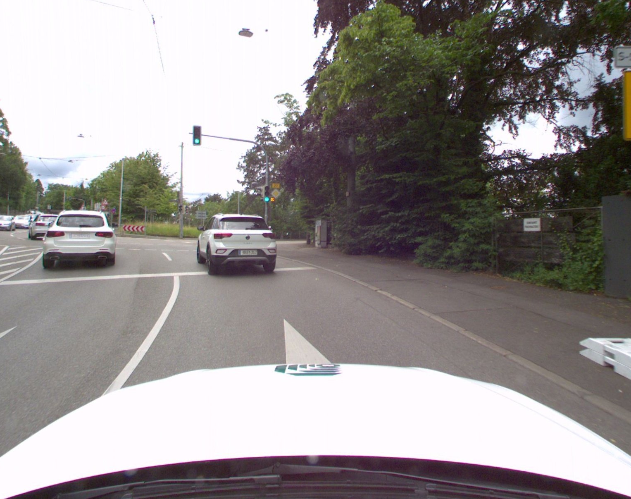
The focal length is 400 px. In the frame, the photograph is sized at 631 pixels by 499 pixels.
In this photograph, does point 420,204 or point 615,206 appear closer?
point 615,206

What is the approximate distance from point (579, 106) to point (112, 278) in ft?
65.6

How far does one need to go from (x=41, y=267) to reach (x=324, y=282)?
330 inches

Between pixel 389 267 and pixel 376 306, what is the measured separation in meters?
4.81

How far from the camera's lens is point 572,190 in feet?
37.6

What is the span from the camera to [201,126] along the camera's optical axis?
19438mm

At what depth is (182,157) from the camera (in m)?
36.4

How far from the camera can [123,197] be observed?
5096 cm

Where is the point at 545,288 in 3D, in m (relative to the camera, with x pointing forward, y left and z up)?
(8.23, -4.54, -0.75)

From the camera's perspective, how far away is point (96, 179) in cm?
7523

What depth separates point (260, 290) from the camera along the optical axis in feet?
27.3

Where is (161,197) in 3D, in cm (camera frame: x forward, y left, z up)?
(5342, 2109, 697)

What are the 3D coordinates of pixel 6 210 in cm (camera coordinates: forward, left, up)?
(6343, 5073, 634)

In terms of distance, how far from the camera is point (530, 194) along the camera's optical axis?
59.5ft

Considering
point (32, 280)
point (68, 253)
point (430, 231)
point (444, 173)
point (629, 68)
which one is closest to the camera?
point (629, 68)

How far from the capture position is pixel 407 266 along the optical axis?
11.9 m

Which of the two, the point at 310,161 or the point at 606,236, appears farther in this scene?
the point at 310,161

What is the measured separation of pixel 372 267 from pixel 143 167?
173 feet

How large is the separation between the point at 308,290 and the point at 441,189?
5.53 m

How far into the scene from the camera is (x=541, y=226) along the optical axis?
29.7 feet

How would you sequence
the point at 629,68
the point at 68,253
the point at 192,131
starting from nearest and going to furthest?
1. the point at 629,68
2. the point at 68,253
3. the point at 192,131

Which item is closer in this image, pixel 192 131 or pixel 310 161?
pixel 310 161

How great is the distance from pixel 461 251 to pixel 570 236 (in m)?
2.77
